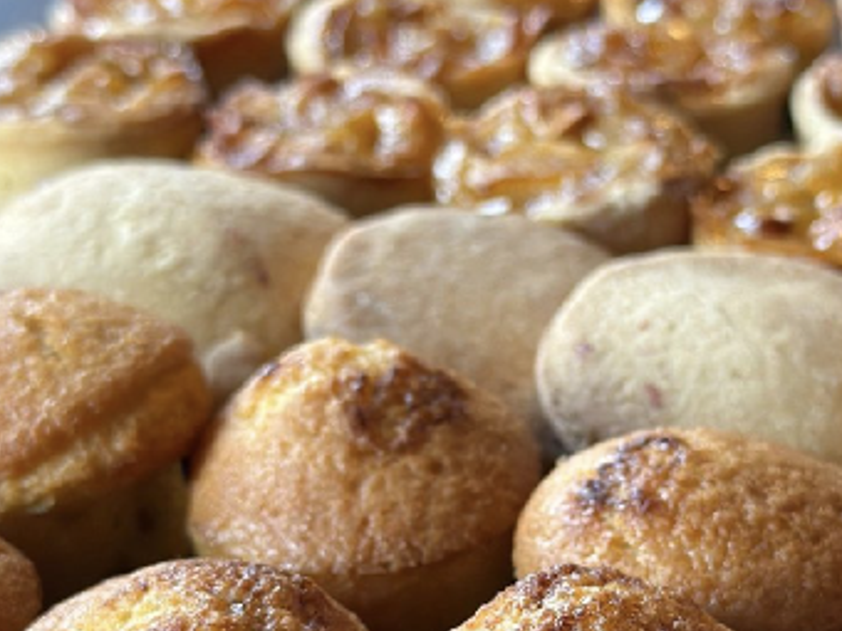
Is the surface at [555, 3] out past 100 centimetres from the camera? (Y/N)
N
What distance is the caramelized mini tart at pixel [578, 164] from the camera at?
42.5 centimetres
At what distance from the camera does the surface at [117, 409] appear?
34.9 centimetres
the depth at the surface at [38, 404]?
34.6 centimetres
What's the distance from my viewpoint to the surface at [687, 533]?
32.6 centimetres
